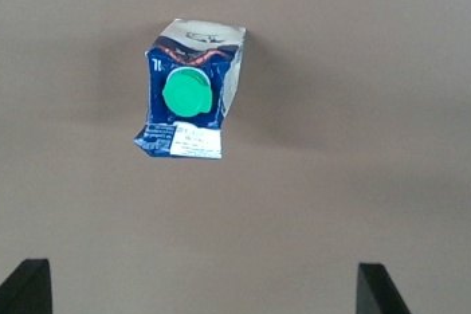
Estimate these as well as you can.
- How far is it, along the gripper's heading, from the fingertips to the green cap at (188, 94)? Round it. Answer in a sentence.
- The approach depth from the fingertips to the green cap at (188, 94) is about 8 inches.
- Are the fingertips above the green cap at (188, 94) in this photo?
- No.
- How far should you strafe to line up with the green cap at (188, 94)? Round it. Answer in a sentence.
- Laterally, the green cap at (188, 94) lies away from the gripper tips by 1 inch to the left.
